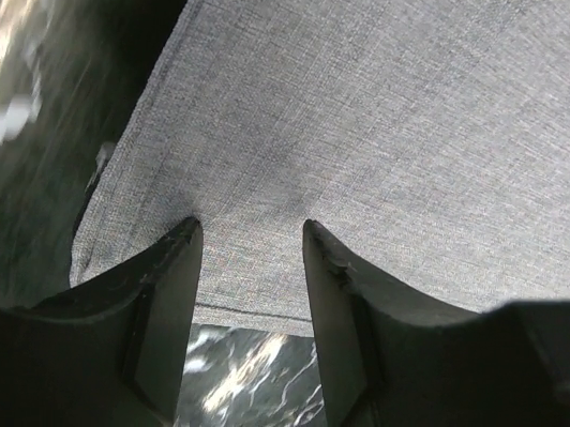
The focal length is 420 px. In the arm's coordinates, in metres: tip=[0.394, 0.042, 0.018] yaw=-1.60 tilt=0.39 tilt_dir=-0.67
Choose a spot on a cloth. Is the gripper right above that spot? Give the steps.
Cloth: at (378, 76)
Spot straight below the gripper: (247, 220)
Gap right in the image ~ 0.042 m
Gap up in the image ~ 0.052 m
Image right, in the arm's axes = (cos(yaw), sin(yaw)) = (cos(-1.60), sin(-1.60)) = (-0.029, -1.000)
Image up, in the arm's axes = (-sin(yaw), cos(yaw)) = (1.000, -0.029)
Move = gap right * image right + gap up * image up = 0.042 * (-0.029, -1.000) + 0.052 * (1.000, -0.029) = (0.051, -0.044) m
Target = tip + move = (0.394, 0.042) + (0.051, -0.044) = (0.445, -0.002) m
Length of the move = sqrt(0.051**2 + (-0.044)**2) = 0.067 m
Lined up (within 0.02 m)? 0.067 >= 0.02, so no
